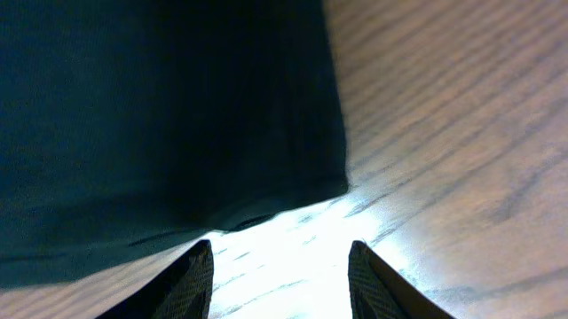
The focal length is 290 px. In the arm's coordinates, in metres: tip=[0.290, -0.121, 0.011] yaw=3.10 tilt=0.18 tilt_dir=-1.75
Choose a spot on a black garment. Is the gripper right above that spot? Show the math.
Black garment: pixel (172, 137)
Where the gripper would land: (279, 227)
Offset right in the image ≈ -0.039 m
Offset up in the image ≈ 0.038 m
Image right, in the arm's axes = (cos(yaw), sin(yaw)) = (cos(3.10), sin(3.10)) = (-0.999, 0.042)
Image up, in the arm's axes = (-sin(yaw), cos(yaw)) = (-0.042, -0.999)
Move = offset right * image right + offset up * image up = -0.039 * (-0.999, 0.042) + 0.038 * (-0.042, -0.999) = (0.037, -0.040) m
Goal = tip + move = (0.290, -0.121) + (0.037, -0.040) = (0.327, -0.161) m
Length of the move = sqrt(0.037^2 + (-0.040)^2) = 0.054 m
Lined up (within 0.02 m)? 0.054 >= 0.02, so no
